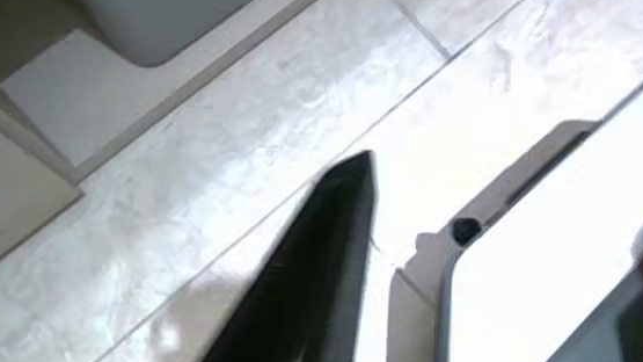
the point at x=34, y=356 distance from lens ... 73 cm
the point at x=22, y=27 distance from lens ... 76 cm
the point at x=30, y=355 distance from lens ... 73 cm
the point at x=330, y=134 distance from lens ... 78 cm
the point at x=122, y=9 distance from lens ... 64 cm
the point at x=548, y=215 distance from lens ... 52 cm
